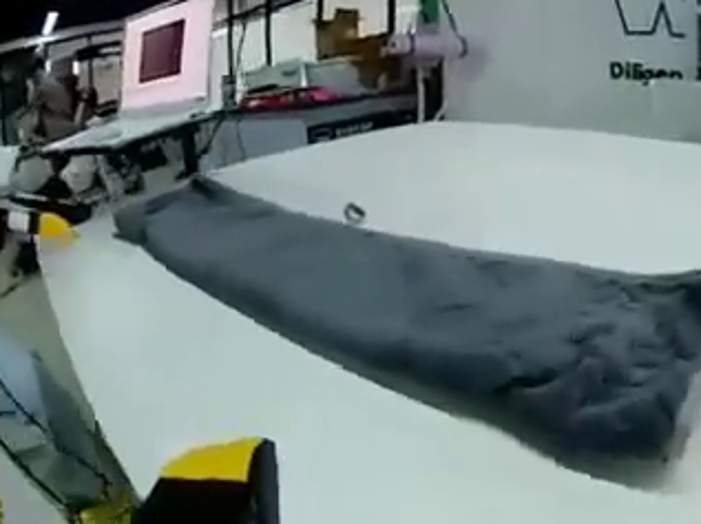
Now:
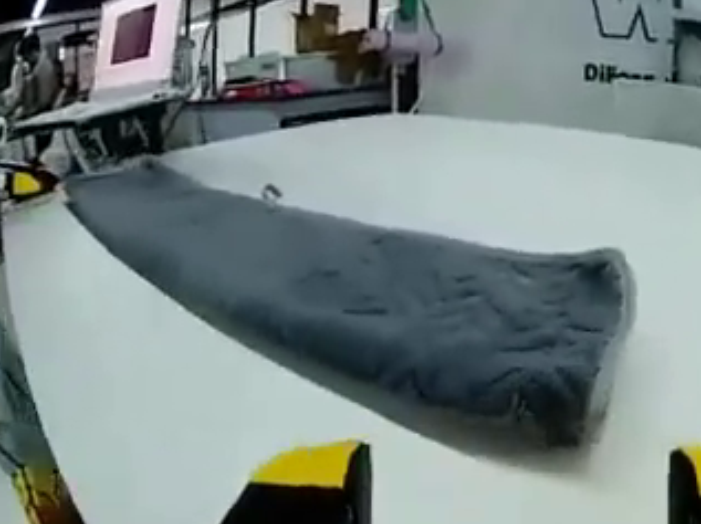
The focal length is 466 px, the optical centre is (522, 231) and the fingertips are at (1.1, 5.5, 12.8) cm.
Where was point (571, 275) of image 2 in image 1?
[674, 296]
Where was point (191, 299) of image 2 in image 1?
[296, 331]
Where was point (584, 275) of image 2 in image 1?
[687, 296]
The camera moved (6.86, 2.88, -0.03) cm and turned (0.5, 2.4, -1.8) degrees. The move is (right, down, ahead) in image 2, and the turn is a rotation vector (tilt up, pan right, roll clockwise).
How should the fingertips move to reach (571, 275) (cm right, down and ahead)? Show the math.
Match in image 1: (674, 296)
Lens distortion: too large to triangulate
Depth ≈ 28.4 cm
Right of the camera = (x - centre x) · depth / focal length = (571 - 522) · 28.4 / 466 = 3.0 cm
Down from the camera = (y - centre y) · depth / focal length = (275 - 231) · 28.4 / 466 = 2.7 cm
From the fingertips = (right, down, depth) - fingertips = (3.0, 2.7, 28.4) - (1.1, 5.5, 12.8) = (1.9, -2.8, 15.6) cm
Between the fingers? no
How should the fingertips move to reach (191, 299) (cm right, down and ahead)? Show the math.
Match in image 1: (296, 331)
Lens distortion: too large to triangulate
Depth ≈ 25.4 cm
Right of the camera ≈ -22.3 cm
Down from the camera ≈ 4.6 cm
From the fingertips = (right, down, depth) - fingertips = (-22.3, 4.6, 25.4) - (1.1, 5.5, 12.8) = (-23.4, -0.9, 12.6) cm
Between the fingers? no
